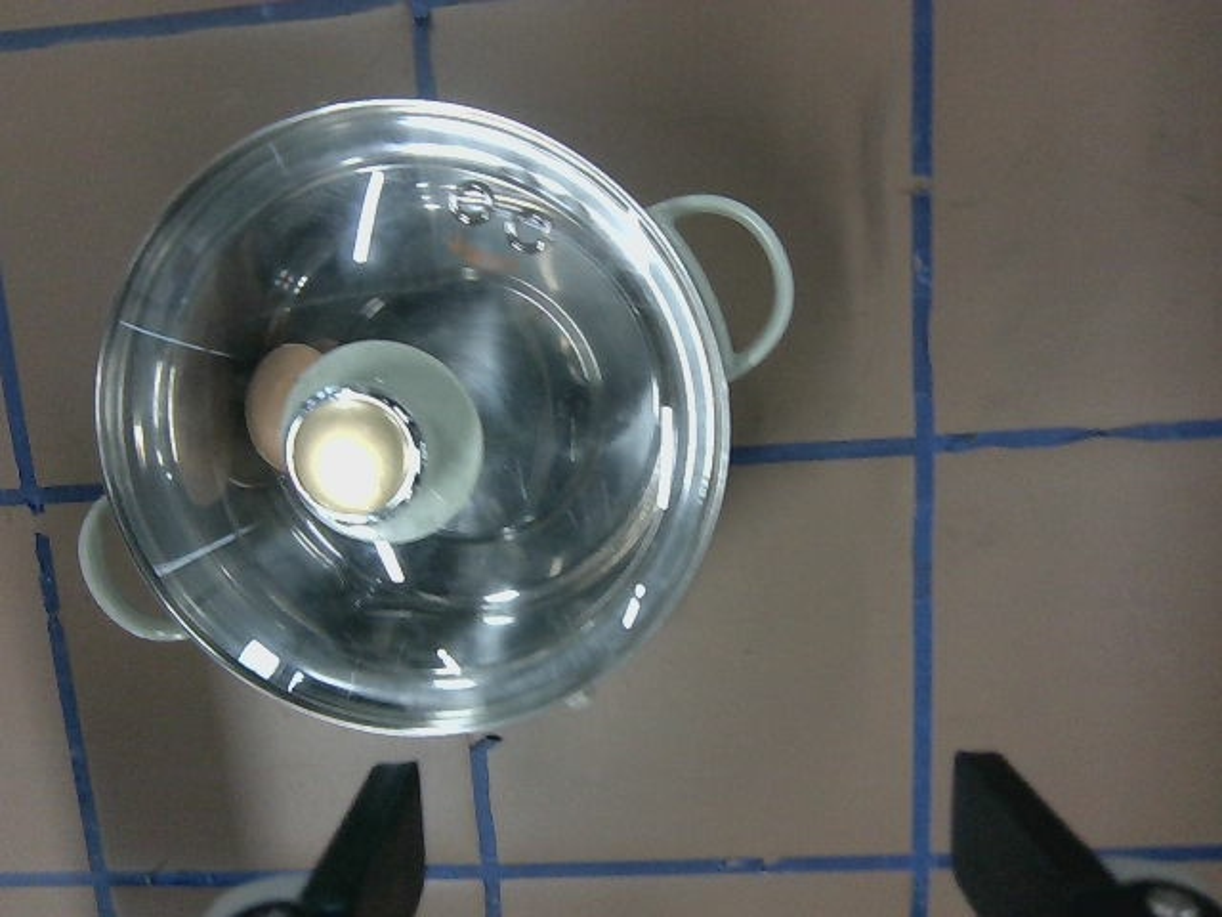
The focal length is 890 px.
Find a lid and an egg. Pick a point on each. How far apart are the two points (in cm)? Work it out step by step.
Lid: pixel (573, 342), depth ≈ 39.1 cm
Egg: pixel (268, 394), depth ≈ 38.7 cm
Offset in the image plane ≈ 13.5 cm
Depth offset = 39.1 - 38.7 = 0.4 cm
Straight-line distance = √(offset in the image plane² + depth offset²) = √(13.5² + 0.4²) = 13.5 cm
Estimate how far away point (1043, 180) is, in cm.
43.0
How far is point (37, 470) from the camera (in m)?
0.488
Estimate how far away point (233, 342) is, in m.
0.373
